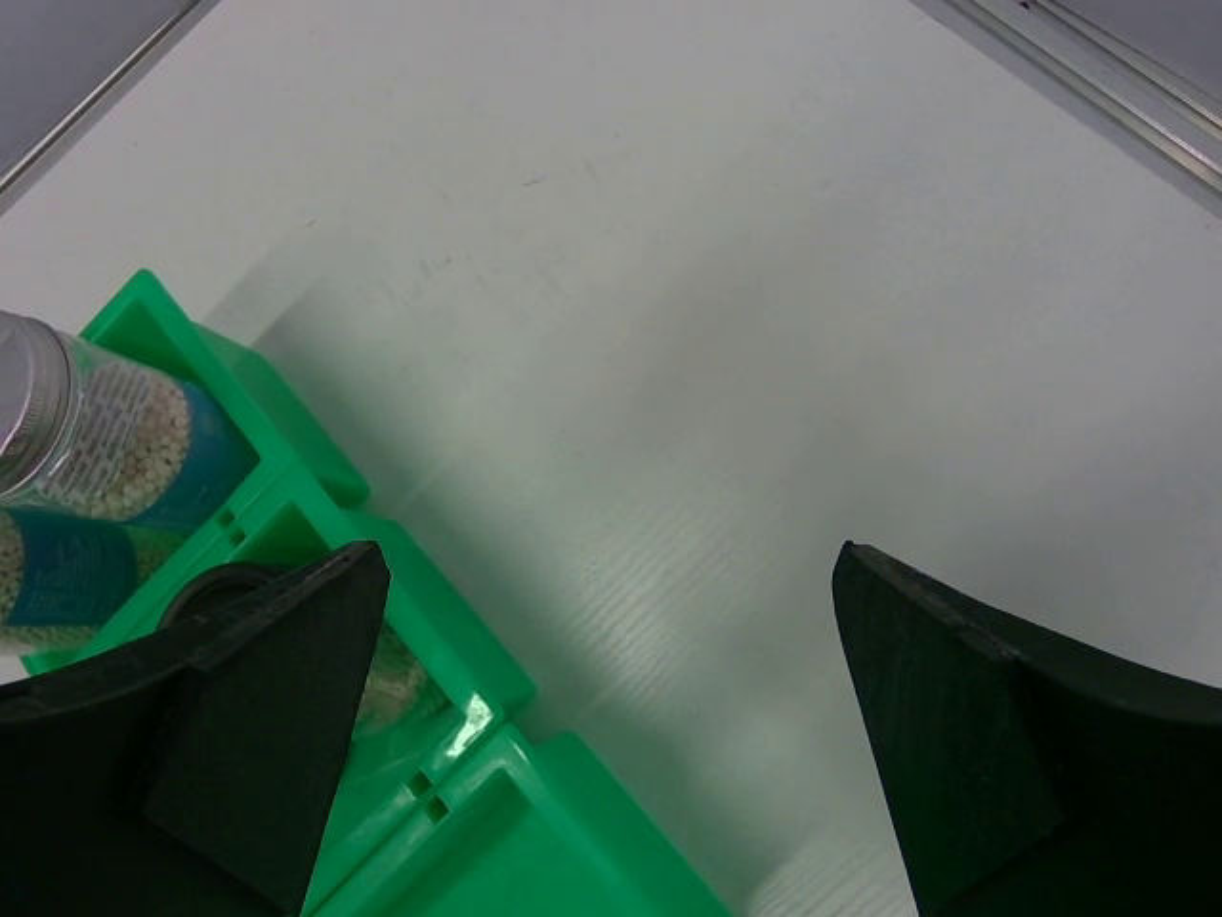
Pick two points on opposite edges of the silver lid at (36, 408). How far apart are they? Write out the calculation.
Actual size ≈ 4.6 cm
Edge pixels: (36, 321), (36, 472)
Size in pixels = 472 - 321 = 151 px
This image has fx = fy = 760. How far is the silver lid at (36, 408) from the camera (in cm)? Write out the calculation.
Depth = focal length * actual size / size in pixels = 760 * 4.6 / 151 = 23.2 cm
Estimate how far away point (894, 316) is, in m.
0.310
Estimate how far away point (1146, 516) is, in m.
0.273
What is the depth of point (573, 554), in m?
0.322
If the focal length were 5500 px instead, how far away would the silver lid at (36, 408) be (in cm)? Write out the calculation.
Depth = focal length * actual size / size in pixels = 5500 * 4.6 / 151 = 167.5 cm
